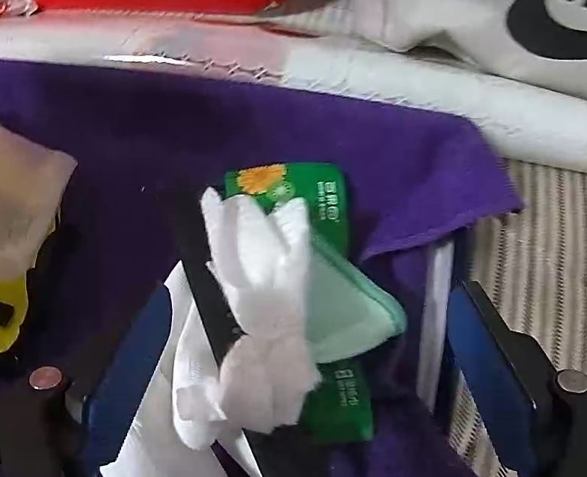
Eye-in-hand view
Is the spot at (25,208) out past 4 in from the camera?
Yes
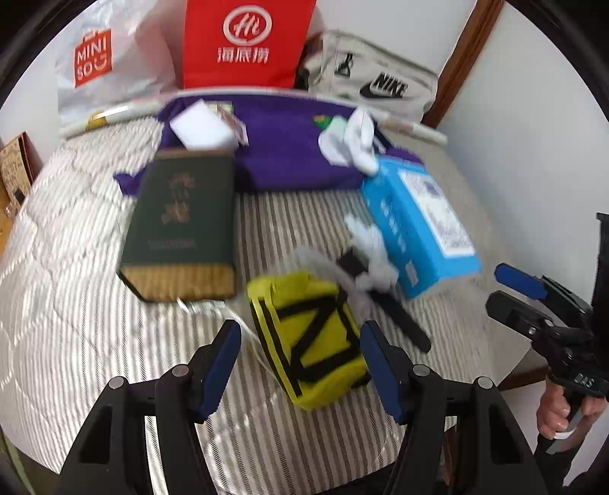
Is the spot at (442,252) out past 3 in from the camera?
Yes
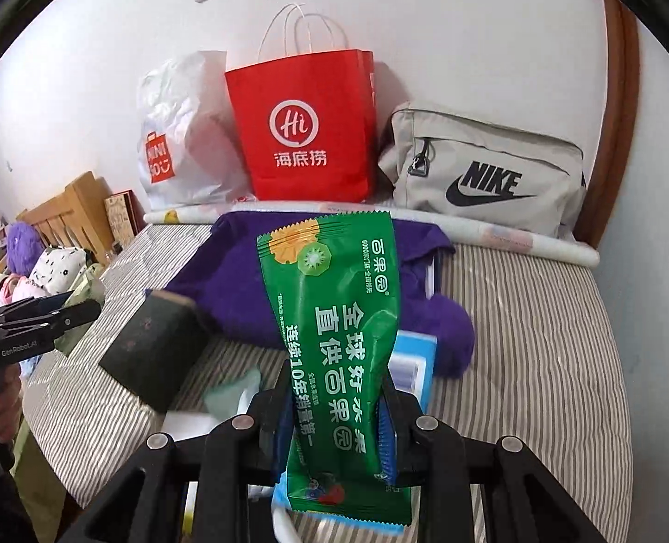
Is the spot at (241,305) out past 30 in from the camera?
No
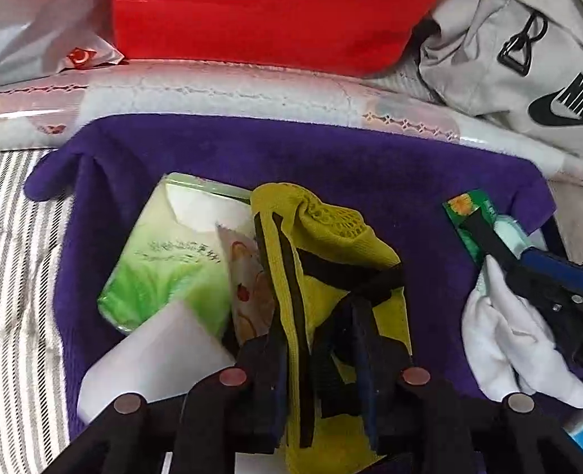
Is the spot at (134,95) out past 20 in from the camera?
No
